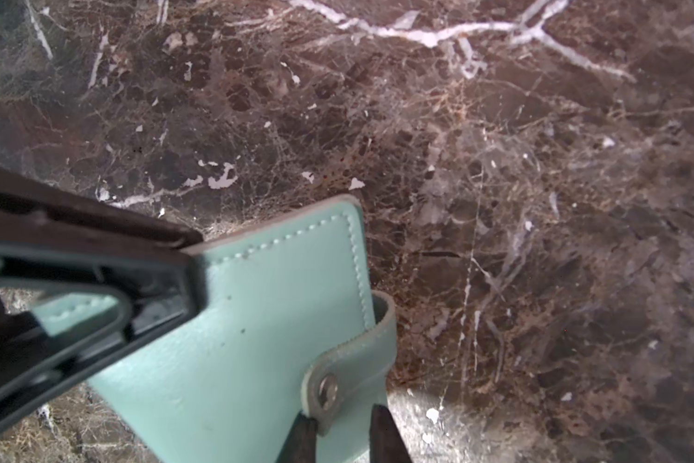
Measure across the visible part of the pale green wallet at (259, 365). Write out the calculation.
Actual size ~ 7.6 cm
Edges: (119, 414), (395, 319)
Size in the image = sqrt((395 - 119)**2 + (414 - 319)**2) = 292 px
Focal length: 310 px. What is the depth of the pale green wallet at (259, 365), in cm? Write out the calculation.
Depth = focal length * actual size / size in the image = 310 * 7.6 / 292 = 8.1 cm
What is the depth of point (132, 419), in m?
0.08
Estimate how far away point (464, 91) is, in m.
0.15
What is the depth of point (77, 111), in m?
0.23
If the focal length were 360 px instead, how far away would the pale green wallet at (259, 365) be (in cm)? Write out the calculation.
Depth = focal length * actual size / size in the image = 360 * 7.6 / 292 = 9.4 cm
